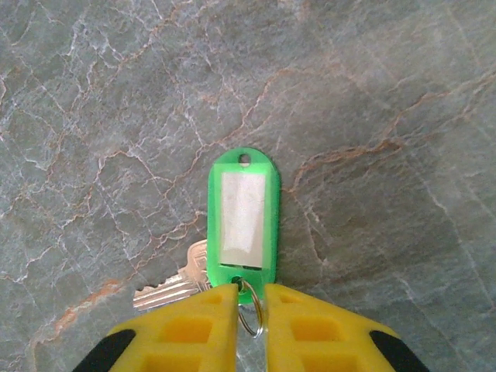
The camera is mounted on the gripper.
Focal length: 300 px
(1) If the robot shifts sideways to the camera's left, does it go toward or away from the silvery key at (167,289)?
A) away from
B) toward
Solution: B)
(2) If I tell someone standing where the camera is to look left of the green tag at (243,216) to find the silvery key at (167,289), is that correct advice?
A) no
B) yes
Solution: B)
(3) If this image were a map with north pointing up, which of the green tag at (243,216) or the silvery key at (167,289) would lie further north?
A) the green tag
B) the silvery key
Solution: A)
